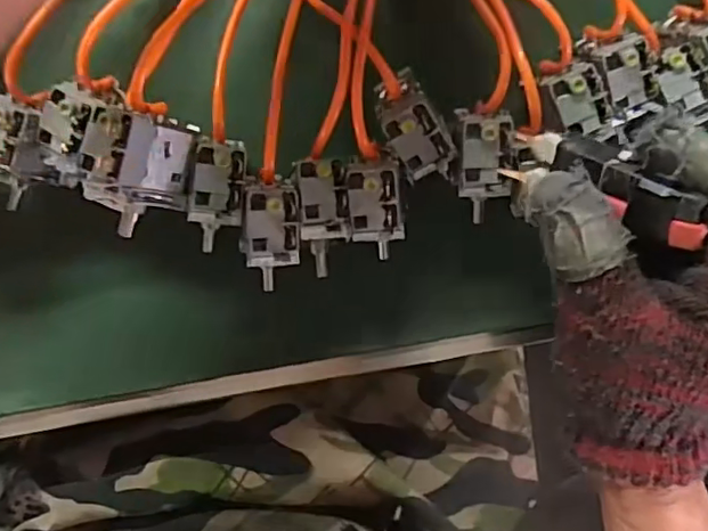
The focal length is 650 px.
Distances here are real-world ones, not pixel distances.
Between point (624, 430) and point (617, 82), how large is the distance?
0.156m

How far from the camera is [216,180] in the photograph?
0.301m

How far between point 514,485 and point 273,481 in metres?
0.165

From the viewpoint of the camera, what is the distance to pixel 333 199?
308mm

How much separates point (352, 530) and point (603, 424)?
0.593 feet

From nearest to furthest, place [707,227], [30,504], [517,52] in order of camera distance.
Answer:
1. [707,227]
2. [517,52]
3. [30,504]

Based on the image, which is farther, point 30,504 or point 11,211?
point 30,504

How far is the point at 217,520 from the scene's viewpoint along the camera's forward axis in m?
0.372

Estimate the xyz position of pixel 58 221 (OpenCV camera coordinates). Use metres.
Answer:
(-0.162, -0.024, 0.357)

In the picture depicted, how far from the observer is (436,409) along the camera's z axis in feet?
1.364

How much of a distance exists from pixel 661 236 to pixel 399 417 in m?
0.220

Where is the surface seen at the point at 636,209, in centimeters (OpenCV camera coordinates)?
(10.7, -2.1, 24.6)

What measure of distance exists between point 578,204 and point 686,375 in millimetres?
76

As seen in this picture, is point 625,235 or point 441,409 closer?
point 625,235

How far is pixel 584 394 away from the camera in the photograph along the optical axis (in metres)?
0.266

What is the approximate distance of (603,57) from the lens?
298 millimetres

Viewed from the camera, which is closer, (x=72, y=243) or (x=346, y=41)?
(x=346, y=41)

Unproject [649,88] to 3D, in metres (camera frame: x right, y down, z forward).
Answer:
(0.139, -0.083, 0.307)

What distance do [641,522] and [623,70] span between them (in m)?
0.202

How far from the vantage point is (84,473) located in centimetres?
38.5

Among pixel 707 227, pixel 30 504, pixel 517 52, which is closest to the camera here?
pixel 707 227

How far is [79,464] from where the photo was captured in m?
0.388

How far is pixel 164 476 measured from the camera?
37.4 centimetres
